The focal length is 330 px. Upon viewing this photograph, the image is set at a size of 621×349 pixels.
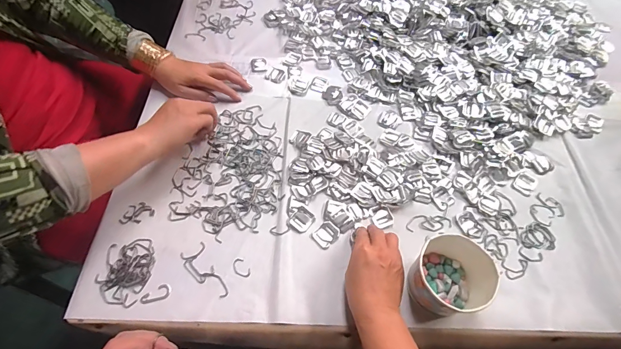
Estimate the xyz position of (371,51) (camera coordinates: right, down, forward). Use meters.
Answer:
(0.123, -0.249, 0.668)

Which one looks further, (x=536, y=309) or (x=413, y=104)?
(x=413, y=104)

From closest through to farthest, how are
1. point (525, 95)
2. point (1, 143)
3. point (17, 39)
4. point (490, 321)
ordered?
point (490, 321) → point (1, 143) → point (17, 39) → point (525, 95)

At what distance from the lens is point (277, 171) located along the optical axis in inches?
21.04

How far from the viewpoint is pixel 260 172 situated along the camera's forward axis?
531 mm

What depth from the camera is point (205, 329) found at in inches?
16.25

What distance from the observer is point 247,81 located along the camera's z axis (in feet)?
2.092

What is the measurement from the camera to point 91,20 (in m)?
0.588

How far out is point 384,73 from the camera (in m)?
0.649

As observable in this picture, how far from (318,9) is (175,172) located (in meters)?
0.504

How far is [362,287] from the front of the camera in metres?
0.389

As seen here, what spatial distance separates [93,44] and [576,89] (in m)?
0.932

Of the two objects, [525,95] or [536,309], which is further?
[525,95]

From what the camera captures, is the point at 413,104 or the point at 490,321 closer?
the point at 490,321

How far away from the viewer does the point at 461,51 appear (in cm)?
68.0

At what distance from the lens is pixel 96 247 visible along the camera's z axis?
0.457m

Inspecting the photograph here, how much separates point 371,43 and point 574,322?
576 millimetres

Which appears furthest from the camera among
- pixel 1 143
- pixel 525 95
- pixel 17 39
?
pixel 525 95

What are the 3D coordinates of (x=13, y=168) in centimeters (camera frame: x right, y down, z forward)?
(-31.2, -0.6, 34.3)

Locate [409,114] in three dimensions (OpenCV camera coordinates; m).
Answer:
(0.185, -0.112, 0.618)

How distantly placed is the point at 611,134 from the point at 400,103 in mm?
388

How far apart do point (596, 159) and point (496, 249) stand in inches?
11.17

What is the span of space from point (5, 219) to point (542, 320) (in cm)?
64.5
